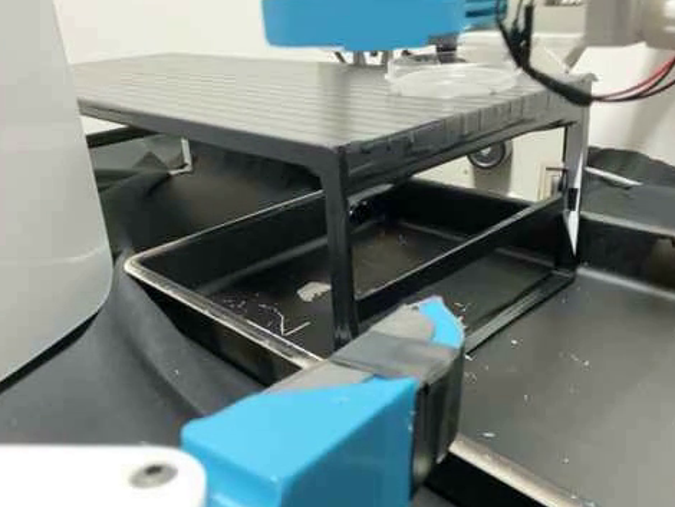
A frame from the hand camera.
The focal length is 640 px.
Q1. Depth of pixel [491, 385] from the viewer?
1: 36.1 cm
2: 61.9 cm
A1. 1

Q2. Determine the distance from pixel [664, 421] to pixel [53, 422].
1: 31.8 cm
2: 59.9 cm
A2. 1

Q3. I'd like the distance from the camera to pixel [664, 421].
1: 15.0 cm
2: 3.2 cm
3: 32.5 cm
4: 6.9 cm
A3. 3

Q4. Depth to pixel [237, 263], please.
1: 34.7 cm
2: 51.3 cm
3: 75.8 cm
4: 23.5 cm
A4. 2

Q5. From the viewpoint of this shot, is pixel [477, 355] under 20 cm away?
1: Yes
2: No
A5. 2

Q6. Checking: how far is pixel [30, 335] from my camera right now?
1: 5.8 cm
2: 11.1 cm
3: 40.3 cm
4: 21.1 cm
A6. 3

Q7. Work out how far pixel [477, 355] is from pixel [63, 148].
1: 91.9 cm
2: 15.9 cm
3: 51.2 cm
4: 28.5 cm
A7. 4

